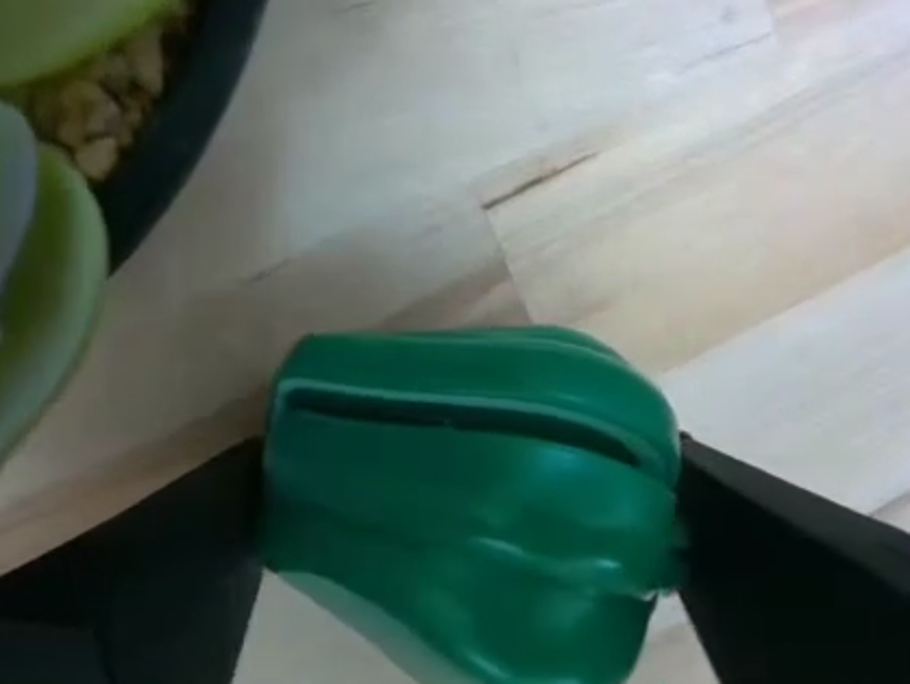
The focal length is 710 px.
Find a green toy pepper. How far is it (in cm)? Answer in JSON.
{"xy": [473, 526], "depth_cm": 7.7}
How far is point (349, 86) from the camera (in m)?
0.108
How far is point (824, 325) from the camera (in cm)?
12.8
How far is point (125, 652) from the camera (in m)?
0.062
